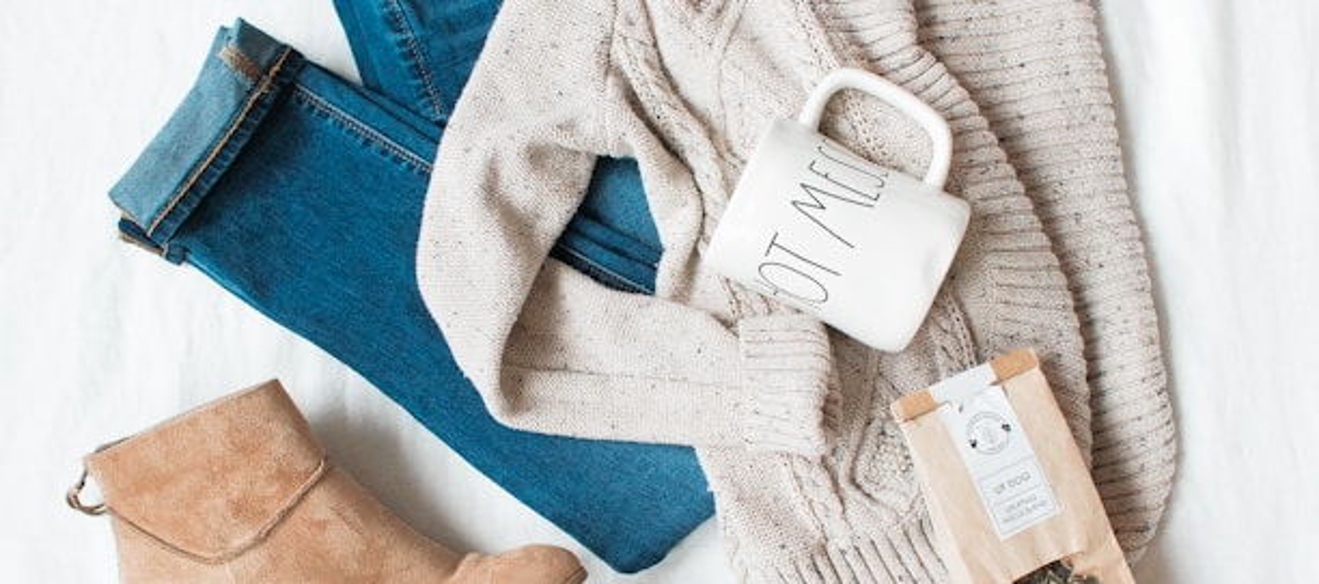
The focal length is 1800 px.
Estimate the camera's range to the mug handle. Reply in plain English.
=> The mug handle appears at a camera distance of 92.7 centimetres.
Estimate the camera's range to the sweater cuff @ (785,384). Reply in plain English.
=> The sweater cuff @ (785,384) appears at a camera distance of 95.7 centimetres.
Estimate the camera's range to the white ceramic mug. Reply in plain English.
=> The white ceramic mug appears at a camera distance of 89.9 centimetres.
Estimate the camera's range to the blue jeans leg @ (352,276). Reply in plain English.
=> The blue jeans leg @ (352,276) appears at a camera distance of 103.4 centimetres.
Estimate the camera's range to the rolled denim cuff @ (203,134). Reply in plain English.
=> The rolled denim cuff @ (203,134) appears at a camera distance of 101.6 centimetres.
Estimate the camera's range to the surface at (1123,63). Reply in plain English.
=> The surface at (1123,63) appears at a camera distance of 103.0 centimetres.
